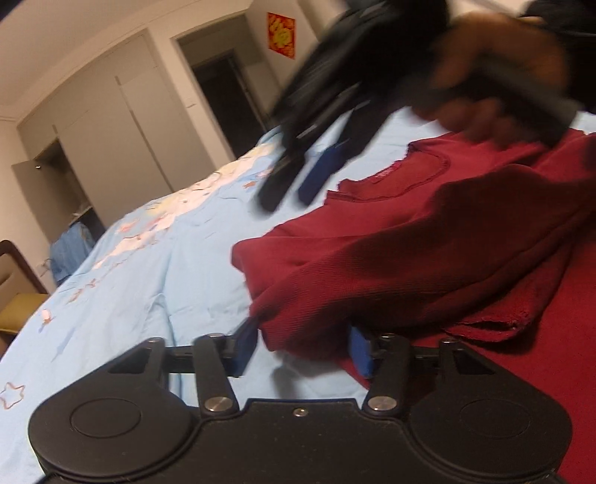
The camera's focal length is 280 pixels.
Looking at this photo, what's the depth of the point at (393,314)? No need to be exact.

0.13 m

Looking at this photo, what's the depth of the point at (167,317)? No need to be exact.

0.28 m

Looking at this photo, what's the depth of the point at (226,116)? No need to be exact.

3.76 m

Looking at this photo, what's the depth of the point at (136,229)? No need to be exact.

1.06 m

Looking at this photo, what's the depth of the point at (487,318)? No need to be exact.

0.12 m

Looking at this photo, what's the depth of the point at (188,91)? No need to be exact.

2.22 m

